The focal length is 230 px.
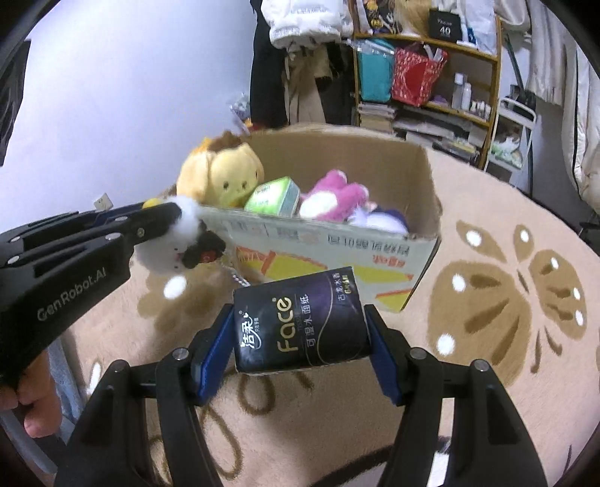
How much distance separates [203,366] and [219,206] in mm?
164

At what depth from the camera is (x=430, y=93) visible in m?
0.739

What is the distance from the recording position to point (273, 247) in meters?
0.187

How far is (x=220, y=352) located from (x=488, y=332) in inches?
10.02

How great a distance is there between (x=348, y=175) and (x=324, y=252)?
143 millimetres

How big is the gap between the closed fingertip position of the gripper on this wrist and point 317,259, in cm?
6.1

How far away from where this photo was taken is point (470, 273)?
0.727 ft

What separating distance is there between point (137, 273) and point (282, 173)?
256mm

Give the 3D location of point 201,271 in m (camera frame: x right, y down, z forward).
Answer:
(-0.124, 0.029, 0.275)

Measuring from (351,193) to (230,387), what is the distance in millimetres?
231

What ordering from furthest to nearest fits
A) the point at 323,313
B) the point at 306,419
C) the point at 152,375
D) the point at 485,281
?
the point at 485,281, the point at 306,419, the point at 323,313, the point at 152,375

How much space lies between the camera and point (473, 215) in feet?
0.920

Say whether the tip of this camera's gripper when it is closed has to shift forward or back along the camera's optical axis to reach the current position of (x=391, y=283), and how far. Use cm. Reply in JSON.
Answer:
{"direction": "forward", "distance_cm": 4.7}

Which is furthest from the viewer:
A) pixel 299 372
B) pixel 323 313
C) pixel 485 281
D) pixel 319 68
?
pixel 319 68

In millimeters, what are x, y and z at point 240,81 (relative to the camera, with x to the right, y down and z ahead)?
(-335, -945, 1027)

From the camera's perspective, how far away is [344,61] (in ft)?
3.119

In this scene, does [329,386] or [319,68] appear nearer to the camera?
[329,386]

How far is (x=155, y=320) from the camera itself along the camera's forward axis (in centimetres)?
22.8

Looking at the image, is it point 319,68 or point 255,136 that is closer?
point 255,136

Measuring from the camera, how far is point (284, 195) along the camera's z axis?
0.703ft

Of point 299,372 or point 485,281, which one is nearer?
point 299,372

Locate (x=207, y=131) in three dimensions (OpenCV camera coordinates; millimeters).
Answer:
(-507, -647, 1087)

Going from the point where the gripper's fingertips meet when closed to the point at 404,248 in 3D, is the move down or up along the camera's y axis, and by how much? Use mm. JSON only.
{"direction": "up", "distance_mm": 36}

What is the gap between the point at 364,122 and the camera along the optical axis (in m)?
1.020

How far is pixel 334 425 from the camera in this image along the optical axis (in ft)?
0.494

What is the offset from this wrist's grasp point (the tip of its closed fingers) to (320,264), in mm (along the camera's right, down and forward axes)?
(16, -23, 57)

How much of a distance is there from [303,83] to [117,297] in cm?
117.5
